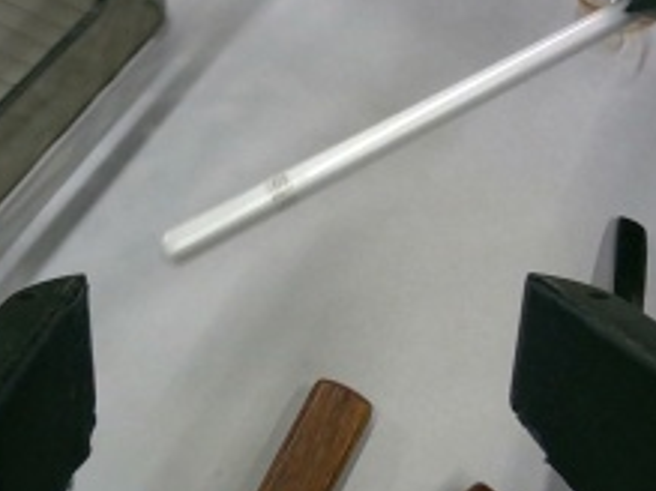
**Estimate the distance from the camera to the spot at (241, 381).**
Roughly 0.174 metres.

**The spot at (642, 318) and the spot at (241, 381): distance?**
Best guess: 0.112 metres.

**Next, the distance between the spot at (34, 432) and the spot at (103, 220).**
I get 0.131 metres.

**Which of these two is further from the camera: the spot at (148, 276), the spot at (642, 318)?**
The spot at (148, 276) is further.

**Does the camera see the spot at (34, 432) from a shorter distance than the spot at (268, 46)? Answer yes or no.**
yes

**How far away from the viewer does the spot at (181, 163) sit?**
Roughly 0.207 metres.

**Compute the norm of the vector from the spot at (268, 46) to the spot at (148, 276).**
Around 0.100 metres.

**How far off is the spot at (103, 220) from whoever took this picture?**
0.194 metres from the camera.

